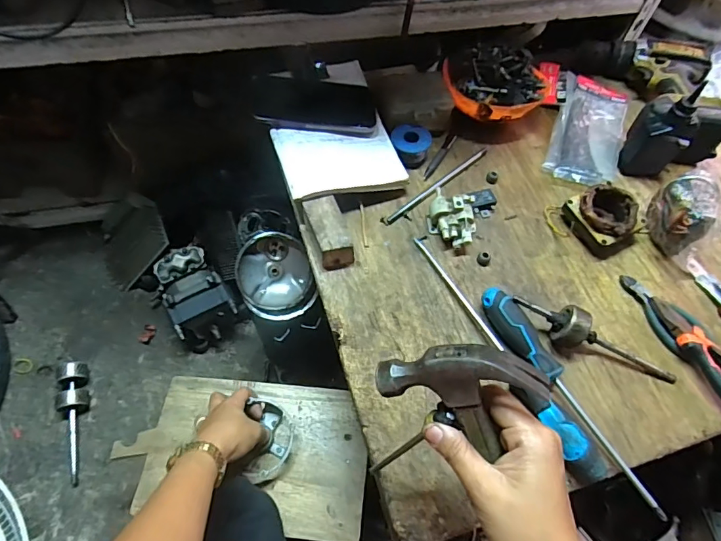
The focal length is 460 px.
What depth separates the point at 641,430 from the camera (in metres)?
0.466

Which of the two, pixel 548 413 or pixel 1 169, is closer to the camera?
pixel 548 413

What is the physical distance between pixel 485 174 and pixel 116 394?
69.3 cm

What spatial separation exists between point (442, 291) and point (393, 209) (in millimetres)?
129

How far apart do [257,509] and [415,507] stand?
0.665ft

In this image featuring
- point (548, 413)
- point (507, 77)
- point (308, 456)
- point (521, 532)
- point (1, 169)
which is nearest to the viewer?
point (521, 532)

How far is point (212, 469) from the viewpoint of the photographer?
0.439 m

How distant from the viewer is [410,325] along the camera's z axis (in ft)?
1.688

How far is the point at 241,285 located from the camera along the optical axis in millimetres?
655

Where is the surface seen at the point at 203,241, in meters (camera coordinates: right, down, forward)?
(-0.293, -0.054, 0.858)

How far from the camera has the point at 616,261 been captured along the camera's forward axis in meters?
0.568

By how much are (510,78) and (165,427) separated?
0.671m

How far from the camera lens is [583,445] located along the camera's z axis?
1.388ft

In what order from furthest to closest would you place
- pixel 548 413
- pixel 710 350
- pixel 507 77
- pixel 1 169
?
pixel 1 169 > pixel 507 77 > pixel 710 350 > pixel 548 413

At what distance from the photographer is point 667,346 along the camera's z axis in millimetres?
506

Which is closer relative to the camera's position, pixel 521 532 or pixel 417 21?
pixel 521 532

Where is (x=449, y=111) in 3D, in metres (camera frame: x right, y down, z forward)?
(0.124, -0.221, 0.640)

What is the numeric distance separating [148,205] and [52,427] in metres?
0.399

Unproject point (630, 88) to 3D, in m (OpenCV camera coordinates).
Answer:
(0.435, -0.293, 0.738)

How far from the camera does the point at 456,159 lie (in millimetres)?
643

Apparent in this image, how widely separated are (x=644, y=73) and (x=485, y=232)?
15.62 inches

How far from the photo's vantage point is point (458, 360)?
298 mm
